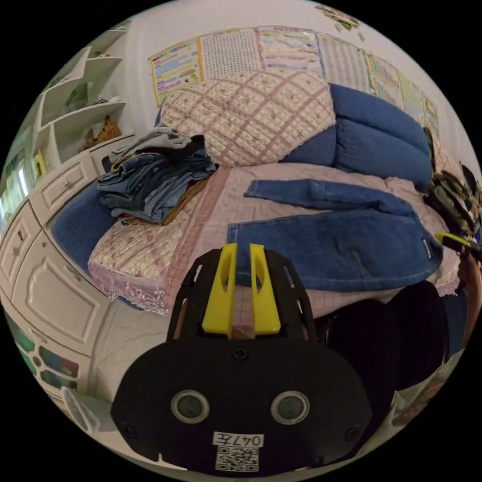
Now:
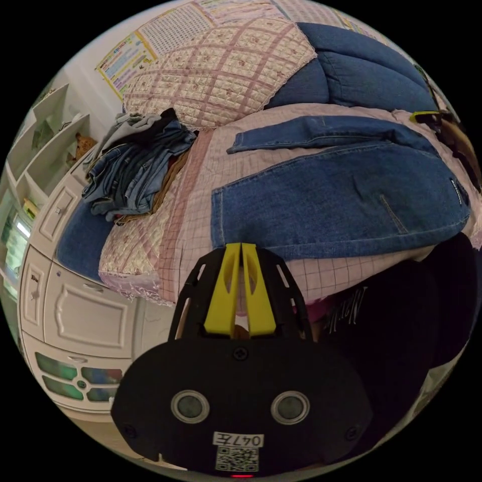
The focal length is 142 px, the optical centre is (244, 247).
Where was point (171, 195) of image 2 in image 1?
[186, 215]
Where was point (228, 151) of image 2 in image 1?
[245, 195]
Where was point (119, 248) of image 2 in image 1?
[121, 246]
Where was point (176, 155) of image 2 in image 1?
[195, 180]
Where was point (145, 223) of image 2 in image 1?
[155, 232]
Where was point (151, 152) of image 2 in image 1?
[177, 171]
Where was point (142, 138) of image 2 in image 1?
[174, 155]
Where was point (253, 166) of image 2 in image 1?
[263, 213]
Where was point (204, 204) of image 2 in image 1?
[219, 234]
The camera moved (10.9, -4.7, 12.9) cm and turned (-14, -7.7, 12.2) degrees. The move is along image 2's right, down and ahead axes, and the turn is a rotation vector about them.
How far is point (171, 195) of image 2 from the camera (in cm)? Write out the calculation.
Match in image 1: (186, 215)
Lens distortion: too large to triangulate
Estimated depth ≈ 79.0 cm
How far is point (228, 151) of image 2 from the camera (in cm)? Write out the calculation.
Match in image 1: (245, 195)
Lens distortion: too large to triangulate
Estimated depth ≈ 72.1 cm
